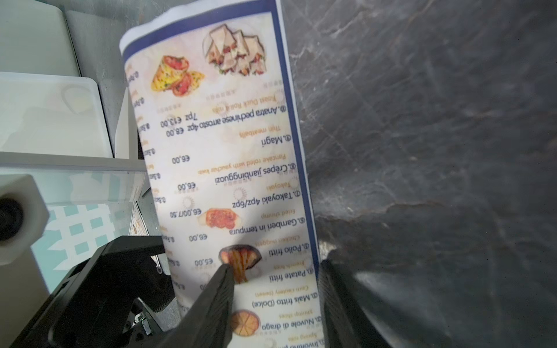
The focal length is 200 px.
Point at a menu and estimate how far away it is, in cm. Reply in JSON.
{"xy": [207, 68], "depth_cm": 8.7}
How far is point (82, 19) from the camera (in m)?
0.358
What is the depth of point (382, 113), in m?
0.068
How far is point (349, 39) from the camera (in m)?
0.070
